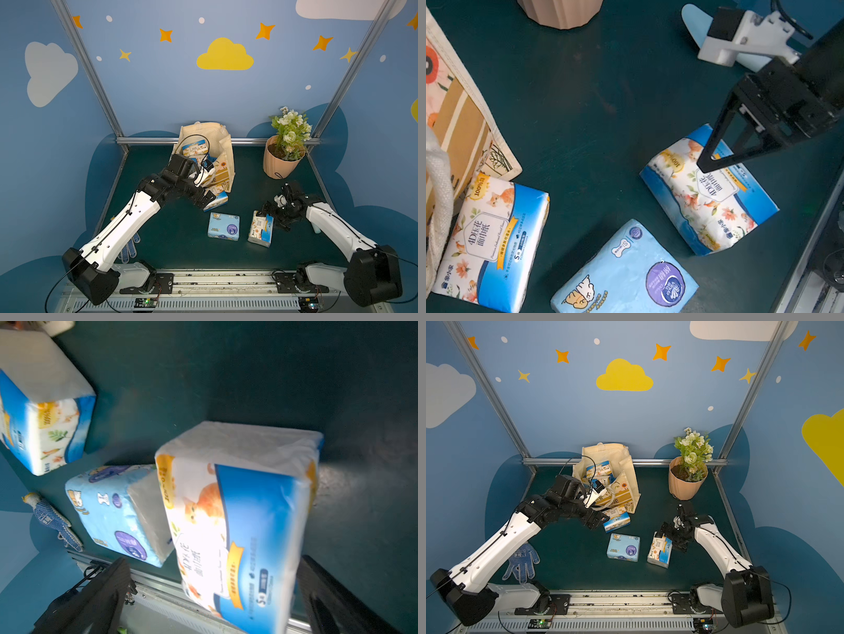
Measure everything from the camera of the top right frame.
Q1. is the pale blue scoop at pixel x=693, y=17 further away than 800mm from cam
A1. no

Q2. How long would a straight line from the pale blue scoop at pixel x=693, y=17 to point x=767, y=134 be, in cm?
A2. Straight line: 34.0cm.

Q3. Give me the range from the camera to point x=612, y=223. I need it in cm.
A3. 37.2cm or so.

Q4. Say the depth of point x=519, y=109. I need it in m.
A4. Depth: 0.394m.

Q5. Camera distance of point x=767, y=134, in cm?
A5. About 28.3cm from the camera.

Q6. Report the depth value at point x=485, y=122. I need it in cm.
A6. I'd estimate 25.6cm.

